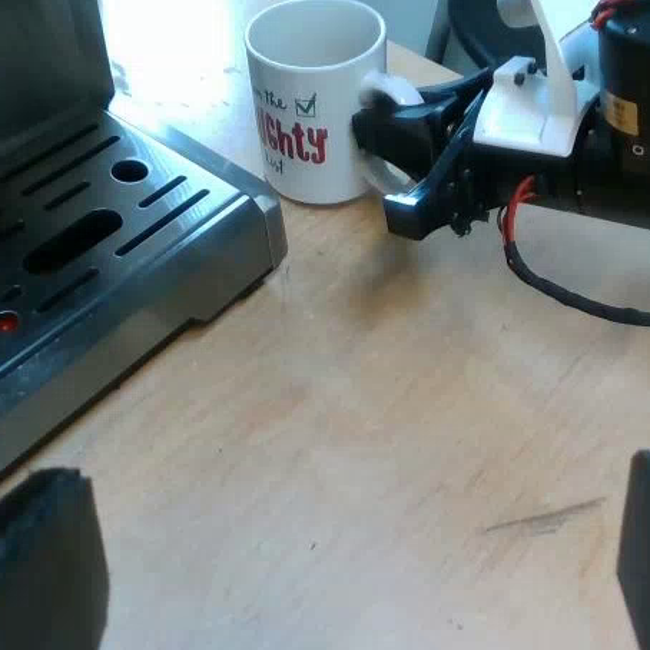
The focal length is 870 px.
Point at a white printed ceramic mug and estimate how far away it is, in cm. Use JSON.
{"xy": [315, 47], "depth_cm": 53.6}
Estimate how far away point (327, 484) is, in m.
0.411
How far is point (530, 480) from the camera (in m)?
0.429
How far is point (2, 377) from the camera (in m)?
0.359
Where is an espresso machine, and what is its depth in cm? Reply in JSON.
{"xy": [50, 238], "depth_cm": 41.2}
